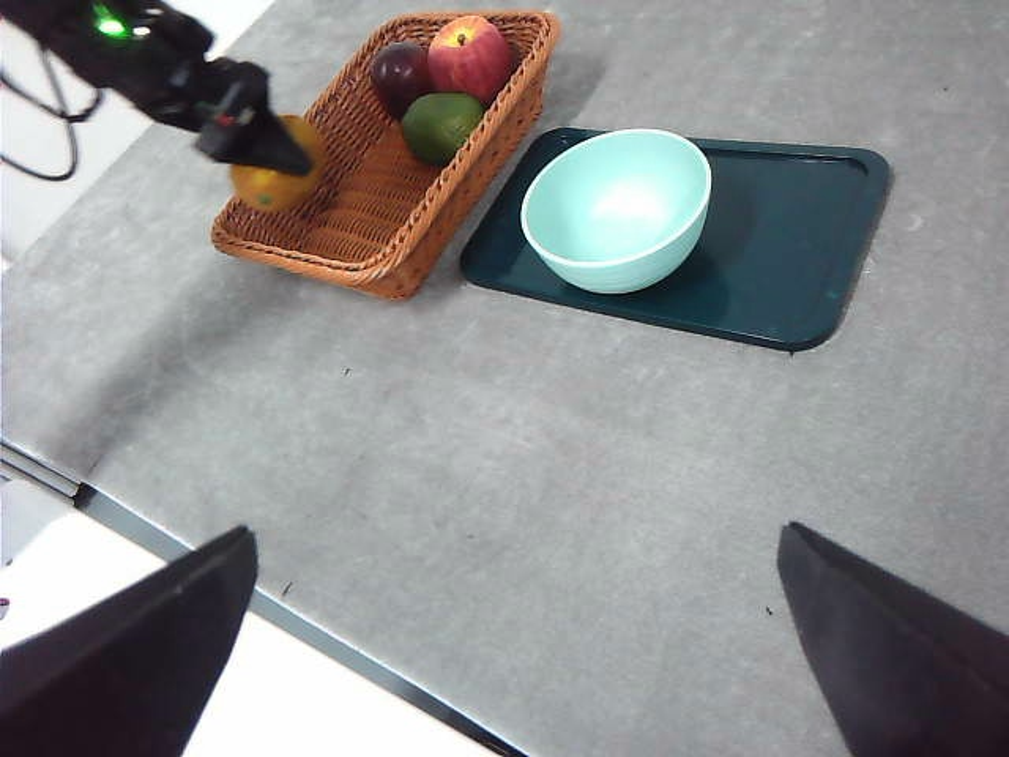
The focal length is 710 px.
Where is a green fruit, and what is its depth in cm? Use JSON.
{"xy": [440, 122], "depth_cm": 55.5}
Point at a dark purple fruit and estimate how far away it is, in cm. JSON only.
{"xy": [401, 70], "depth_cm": 59.5}
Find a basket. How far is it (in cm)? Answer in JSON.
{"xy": [379, 204], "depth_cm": 60.2}
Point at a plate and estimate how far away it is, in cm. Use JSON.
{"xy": [787, 254], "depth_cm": 45.0}
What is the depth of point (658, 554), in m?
0.373
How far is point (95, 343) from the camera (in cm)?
63.0
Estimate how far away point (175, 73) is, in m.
0.455
